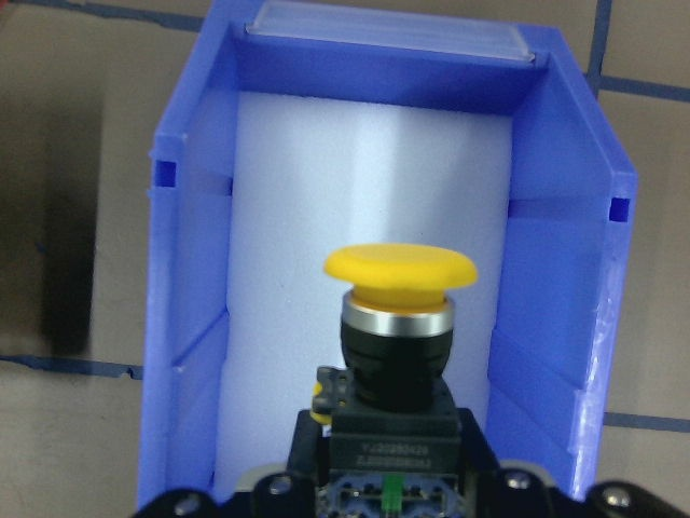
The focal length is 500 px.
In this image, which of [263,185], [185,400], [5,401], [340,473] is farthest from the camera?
[5,401]

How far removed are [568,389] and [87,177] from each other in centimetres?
31.7

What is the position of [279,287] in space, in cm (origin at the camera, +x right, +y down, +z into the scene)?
(-4.3, 1.8, 32.0)

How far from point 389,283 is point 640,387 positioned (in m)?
0.33

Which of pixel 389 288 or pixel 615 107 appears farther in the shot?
pixel 615 107

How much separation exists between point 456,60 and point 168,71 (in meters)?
0.19

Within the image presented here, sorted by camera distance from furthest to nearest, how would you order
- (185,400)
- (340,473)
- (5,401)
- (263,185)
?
(5,401) > (263,185) > (185,400) > (340,473)

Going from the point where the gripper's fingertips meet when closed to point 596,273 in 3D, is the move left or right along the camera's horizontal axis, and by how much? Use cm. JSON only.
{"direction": "right", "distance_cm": 10.1}

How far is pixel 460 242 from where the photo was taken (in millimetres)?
325

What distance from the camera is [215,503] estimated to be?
0.341 ft

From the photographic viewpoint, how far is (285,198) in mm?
316

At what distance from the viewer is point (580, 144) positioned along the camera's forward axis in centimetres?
24.4

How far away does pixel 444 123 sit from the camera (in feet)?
1.05

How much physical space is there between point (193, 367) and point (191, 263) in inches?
2.05

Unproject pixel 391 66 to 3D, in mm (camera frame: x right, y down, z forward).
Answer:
(25, -109, 284)

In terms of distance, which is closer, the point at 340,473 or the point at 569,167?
the point at 340,473

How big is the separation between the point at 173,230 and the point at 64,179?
0.18 metres

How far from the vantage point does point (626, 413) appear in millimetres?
370

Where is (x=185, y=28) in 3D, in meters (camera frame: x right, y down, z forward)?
(-0.106, -0.152, 0.329)

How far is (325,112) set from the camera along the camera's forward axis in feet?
1.03

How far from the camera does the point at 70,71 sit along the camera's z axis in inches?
12.92

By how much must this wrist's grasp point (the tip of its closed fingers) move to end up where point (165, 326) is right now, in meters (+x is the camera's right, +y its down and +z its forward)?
(-0.088, -0.029, 0.050)

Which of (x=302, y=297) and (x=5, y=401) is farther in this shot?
(x=5, y=401)

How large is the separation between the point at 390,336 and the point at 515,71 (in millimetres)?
214

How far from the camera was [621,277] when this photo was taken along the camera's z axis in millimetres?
221

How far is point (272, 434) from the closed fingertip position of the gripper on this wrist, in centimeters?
18.7

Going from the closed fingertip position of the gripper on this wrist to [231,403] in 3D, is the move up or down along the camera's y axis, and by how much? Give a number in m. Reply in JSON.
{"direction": "down", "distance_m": 0.035}
